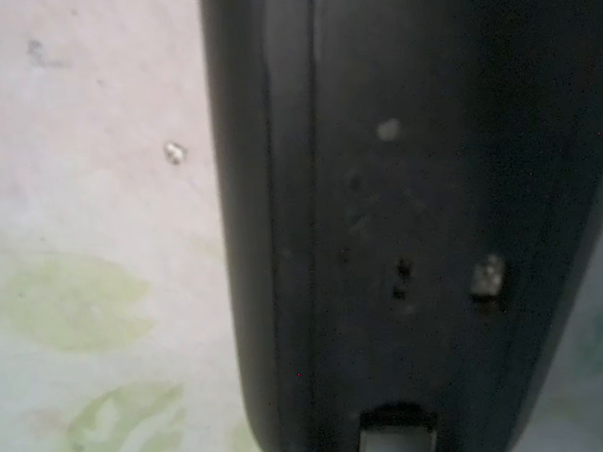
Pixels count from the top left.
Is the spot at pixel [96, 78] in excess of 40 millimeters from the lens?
Yes.
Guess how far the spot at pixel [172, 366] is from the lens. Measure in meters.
Roughly 0.111 meters.
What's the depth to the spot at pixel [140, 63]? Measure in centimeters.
Roughly 8.6 centimeters.
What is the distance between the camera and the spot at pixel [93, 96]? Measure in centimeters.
Roughly 8.9 centimeters.
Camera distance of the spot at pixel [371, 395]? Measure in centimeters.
Roughly 8.4 centimeters.
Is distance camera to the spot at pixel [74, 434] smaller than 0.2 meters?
Yes.
